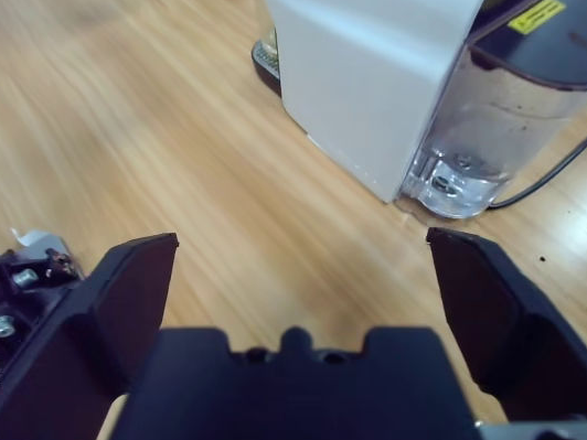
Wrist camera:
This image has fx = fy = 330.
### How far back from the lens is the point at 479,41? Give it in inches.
7.3 inches

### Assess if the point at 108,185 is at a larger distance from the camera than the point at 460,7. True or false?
True

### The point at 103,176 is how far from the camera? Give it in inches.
14.4 inches

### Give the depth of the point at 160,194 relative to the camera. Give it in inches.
13.8 inches

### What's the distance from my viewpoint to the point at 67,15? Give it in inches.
20.7 inches

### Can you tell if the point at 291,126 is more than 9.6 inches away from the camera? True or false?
True

